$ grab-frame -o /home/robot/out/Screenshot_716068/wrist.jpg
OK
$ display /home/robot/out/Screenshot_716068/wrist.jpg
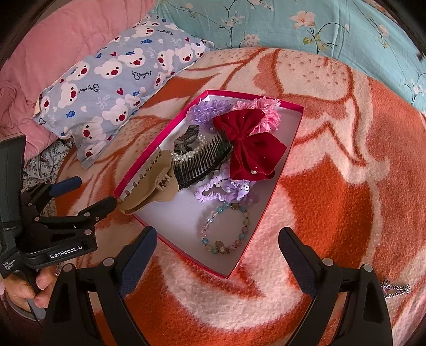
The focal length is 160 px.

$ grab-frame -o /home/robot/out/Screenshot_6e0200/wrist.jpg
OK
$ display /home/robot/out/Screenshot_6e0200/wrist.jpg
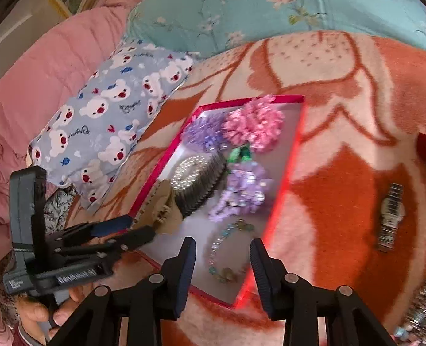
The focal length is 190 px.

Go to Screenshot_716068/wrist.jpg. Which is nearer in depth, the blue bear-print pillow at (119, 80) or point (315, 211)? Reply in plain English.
That's point (315, 211).
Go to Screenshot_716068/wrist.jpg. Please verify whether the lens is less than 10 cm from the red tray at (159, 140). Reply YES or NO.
NO
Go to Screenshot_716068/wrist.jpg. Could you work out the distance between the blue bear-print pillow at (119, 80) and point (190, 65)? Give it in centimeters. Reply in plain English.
Best guess: 25.5 cm.
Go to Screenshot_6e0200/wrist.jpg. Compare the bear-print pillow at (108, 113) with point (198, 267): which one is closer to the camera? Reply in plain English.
Pretty sure it's point (198, 267).
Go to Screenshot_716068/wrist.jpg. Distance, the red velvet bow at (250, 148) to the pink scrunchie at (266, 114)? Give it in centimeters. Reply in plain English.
It comes to 6.9 cm.
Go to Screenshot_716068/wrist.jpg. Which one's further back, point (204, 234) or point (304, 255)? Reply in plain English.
The farther one is point (204, 234).
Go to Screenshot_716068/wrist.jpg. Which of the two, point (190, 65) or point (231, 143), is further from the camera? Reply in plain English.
point (190, 65)
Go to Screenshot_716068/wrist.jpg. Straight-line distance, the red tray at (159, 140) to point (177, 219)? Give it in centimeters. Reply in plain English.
It comes to 14.8 cm.
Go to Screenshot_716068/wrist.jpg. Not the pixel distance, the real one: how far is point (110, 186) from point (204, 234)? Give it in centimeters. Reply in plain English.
20.3 cm or so.
